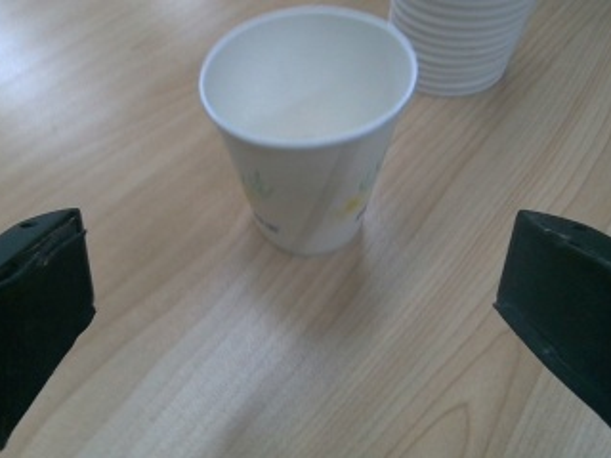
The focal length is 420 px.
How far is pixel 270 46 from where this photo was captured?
16.0cm

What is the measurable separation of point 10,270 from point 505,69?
0.28m

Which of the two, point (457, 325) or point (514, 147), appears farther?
point (514, 147)

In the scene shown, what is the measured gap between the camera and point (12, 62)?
28.1 cm

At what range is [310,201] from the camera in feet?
0.49

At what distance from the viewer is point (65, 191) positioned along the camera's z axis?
21.4 cm

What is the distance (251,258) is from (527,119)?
0.17m

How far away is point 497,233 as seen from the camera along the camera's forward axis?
0.20 m

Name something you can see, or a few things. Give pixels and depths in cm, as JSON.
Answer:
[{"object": "cup", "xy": [310, 123], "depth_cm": 18.8}]

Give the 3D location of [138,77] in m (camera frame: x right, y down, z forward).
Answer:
(-0.111, -0.101, 0.266)

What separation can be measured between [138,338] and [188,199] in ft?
0.24

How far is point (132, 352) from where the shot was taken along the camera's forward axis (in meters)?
0.17

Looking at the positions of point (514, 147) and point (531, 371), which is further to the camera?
point (514, 147)

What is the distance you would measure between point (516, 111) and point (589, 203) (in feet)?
0.21

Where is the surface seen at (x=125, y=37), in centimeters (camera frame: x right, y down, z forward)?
(-13.3, -14.1, 29.3)

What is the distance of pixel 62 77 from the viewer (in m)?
0.27

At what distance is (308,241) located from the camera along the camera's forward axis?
0.583 feet

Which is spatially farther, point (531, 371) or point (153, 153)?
point (153, 153)
